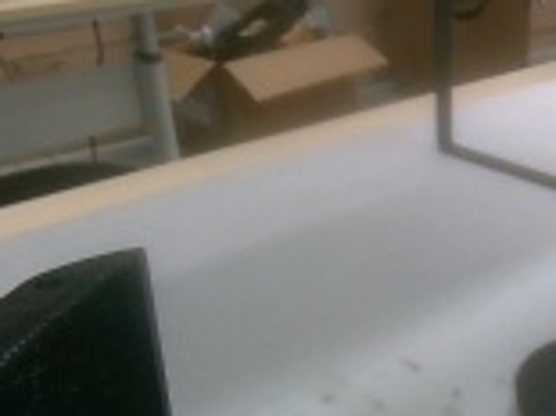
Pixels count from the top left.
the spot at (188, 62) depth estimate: 230 cm
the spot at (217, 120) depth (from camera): 235 cm
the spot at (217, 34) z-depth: 242 cm
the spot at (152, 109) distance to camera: 180 cm
